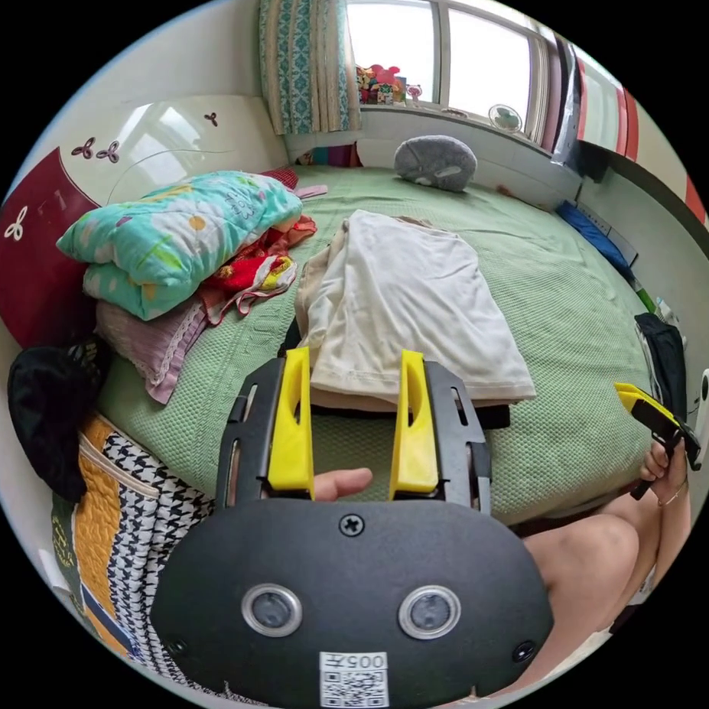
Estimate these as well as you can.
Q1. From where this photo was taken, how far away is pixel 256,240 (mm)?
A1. Pixel 256,240 sits about 440 millimeters away.

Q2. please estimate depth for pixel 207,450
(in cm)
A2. Maybe 26.5 centimeters.

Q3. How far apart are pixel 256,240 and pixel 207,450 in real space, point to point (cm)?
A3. About 45.2 centimeters, straight-line.

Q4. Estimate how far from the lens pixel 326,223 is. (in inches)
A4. The depth is 26.2 inches.

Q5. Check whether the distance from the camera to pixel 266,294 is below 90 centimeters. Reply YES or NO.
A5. YES

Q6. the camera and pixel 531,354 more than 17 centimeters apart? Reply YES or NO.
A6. YES

